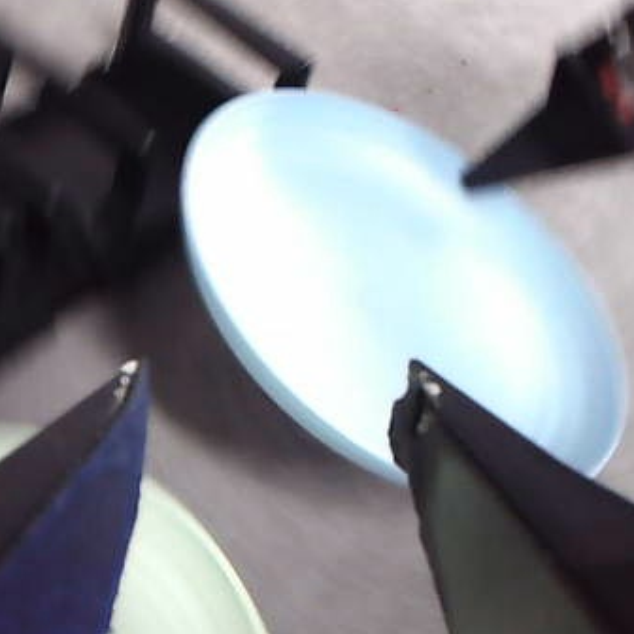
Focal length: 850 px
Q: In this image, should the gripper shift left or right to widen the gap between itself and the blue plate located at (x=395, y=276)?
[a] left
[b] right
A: a
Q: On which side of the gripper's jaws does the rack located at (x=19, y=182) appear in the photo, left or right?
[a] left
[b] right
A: a
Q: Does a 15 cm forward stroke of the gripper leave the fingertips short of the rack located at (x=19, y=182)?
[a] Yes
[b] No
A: a
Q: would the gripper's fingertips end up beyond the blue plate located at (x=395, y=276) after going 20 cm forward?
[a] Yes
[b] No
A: b
